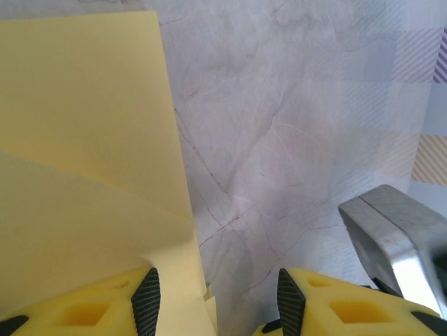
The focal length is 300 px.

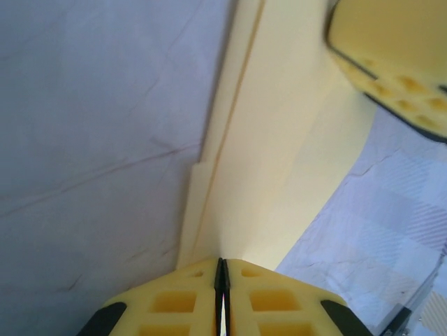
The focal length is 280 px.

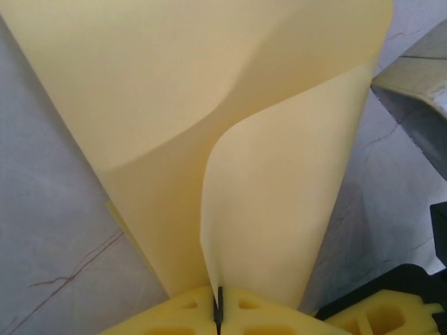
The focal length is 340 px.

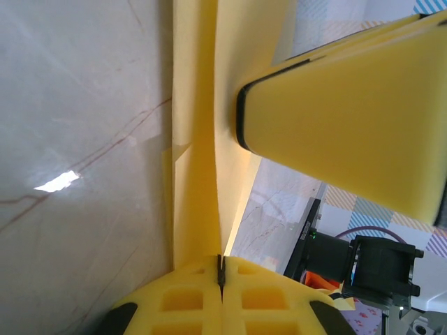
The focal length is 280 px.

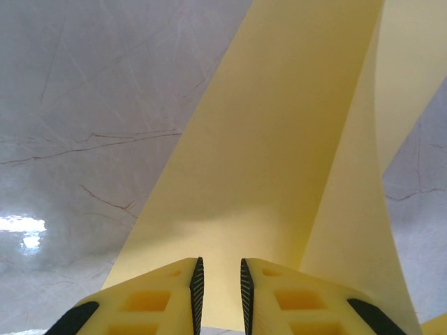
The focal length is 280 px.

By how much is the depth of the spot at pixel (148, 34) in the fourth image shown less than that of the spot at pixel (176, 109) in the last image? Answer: 3.8cm.
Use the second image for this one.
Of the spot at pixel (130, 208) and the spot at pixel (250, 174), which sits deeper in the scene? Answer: The spot at pixel (250, 174).
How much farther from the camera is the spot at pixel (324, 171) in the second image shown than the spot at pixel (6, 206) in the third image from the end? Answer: 5.7cm.
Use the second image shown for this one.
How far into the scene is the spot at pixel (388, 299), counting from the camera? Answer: Approximately 31.3cm.
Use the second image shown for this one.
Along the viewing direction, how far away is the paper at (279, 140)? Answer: Approximately 9.4cm.
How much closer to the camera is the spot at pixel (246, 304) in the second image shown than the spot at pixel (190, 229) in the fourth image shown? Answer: 2.1cm.
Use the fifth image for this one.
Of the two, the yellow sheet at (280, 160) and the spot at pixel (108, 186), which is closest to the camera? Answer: The spot at pixel (108, 186).
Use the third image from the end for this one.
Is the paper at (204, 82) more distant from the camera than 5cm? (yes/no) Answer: Yes.
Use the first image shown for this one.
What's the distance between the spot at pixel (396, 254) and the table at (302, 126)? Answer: Approximately 7.7cm.
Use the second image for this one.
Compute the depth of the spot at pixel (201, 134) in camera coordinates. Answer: Approximately 7.3cm.
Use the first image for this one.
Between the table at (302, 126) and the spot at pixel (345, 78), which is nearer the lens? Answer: The table at (302, 126).
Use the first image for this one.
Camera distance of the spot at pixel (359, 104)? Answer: Approximately 22.0cm.
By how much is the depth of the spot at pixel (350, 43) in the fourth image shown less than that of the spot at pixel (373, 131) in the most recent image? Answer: 5.9cm.
